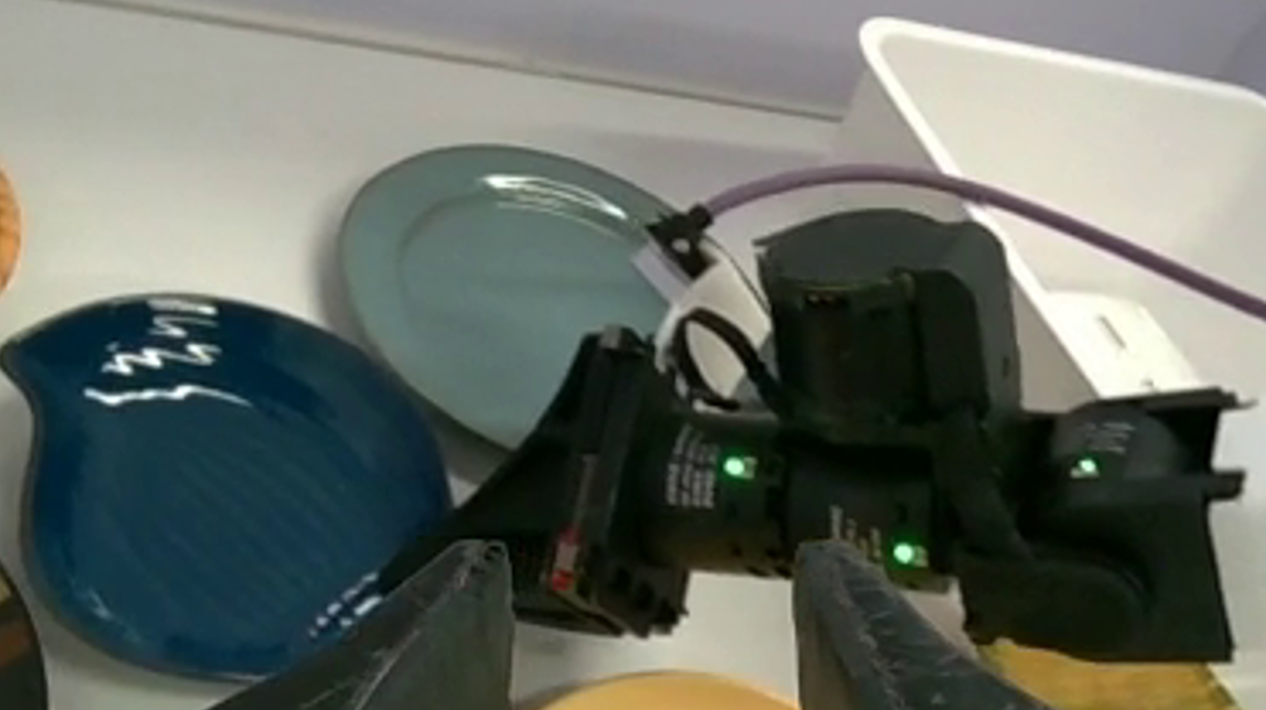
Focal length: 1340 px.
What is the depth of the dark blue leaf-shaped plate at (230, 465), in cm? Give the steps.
Physical size ≈ 14.6 cm
Opposite edges: (26, 508), (439, 456)
Size in the image = √((439 - 26)² + (508 - 456)²) = 416 px
Depth = focal length × physical size / size in the image = 1340 × 14.6 / 416 = 47.0 cm
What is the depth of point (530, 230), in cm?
67.2
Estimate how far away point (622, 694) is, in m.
0.500
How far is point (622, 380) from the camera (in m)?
0.455
